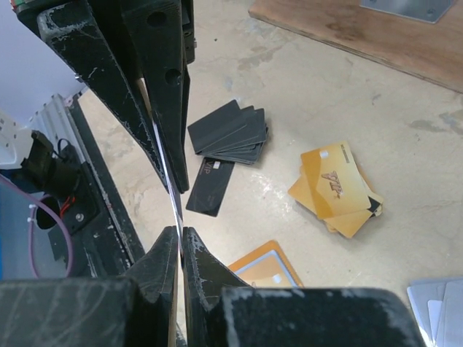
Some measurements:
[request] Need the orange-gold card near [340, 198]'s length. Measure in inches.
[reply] 3.3 in
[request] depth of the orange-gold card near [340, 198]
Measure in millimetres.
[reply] 342 mm
